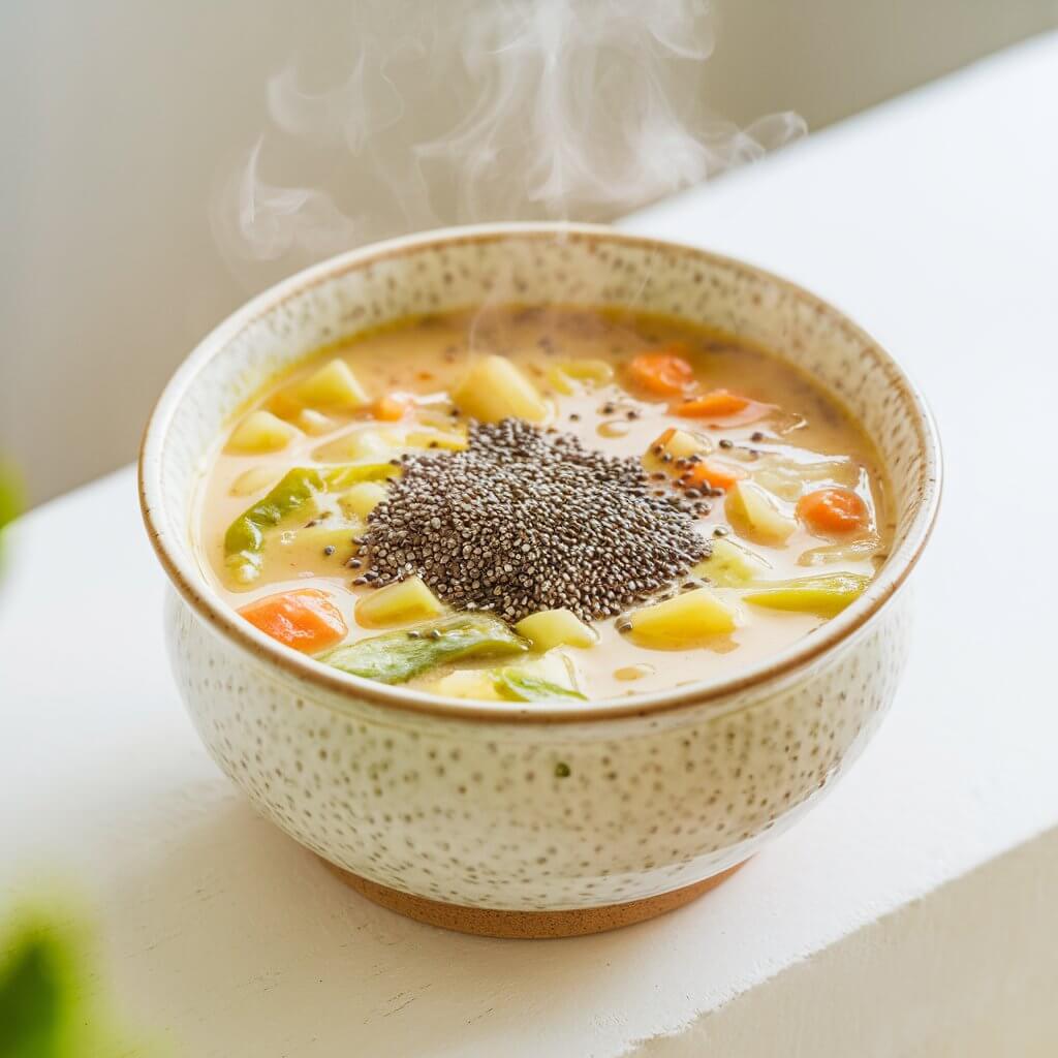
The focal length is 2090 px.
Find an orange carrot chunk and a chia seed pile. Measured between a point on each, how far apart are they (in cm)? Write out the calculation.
Orange carrot chunk: at (299, 619), depth ≈ 39.6 cm
Chia seed pile: at (530, 527), depth ≈ 40.9 cm
Difference across the image ≈ 4.7 cm
Depth difference = 40.9 - 39.6 = 1.3 cm
Distance = √(difference across the image² + depth difference²) = √(4.7² + 1.3²) = 4.9 cm
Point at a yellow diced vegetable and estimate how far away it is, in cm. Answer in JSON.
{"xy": [810, 593], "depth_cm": 39.8}
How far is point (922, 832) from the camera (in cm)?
42.2
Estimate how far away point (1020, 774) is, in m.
0.43
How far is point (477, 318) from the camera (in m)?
0.50
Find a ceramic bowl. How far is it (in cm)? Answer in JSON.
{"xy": [533, 764], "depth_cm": 34.6}
